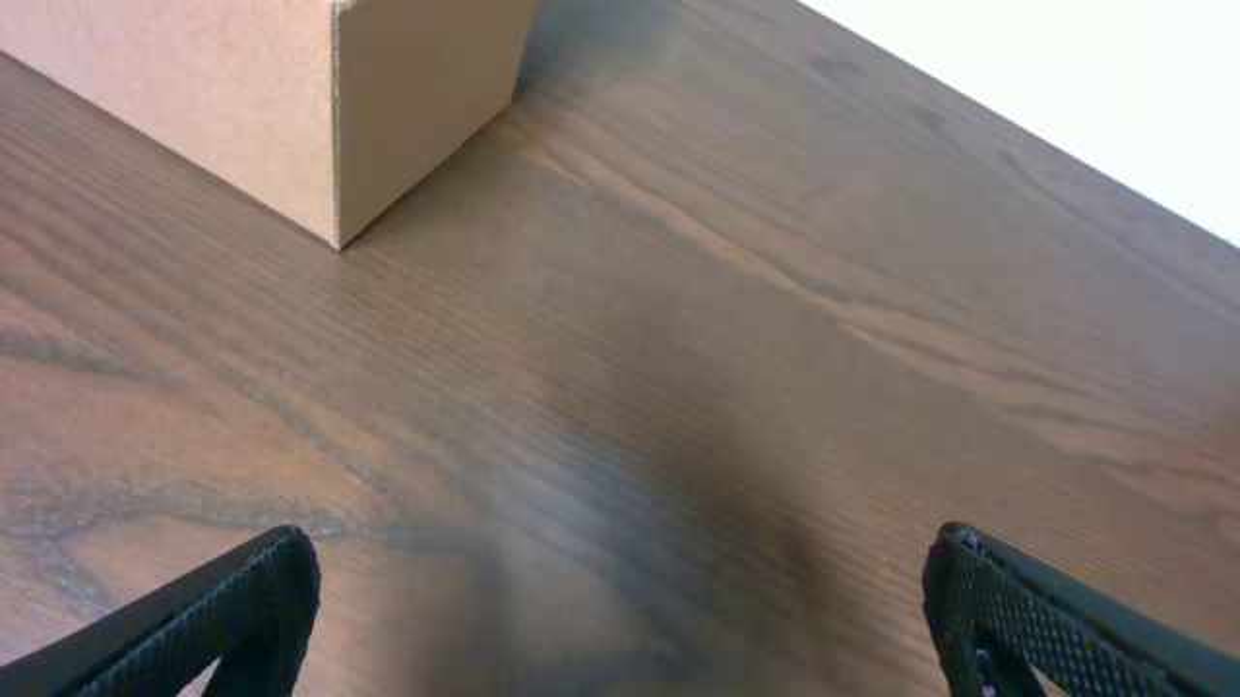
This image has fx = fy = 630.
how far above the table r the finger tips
About 11.1 cm
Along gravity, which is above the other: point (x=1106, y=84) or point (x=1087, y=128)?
Point (x=1106, y=84)
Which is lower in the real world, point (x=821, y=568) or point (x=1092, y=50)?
Point (x=821, y=568)
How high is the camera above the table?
About 20.4 cm
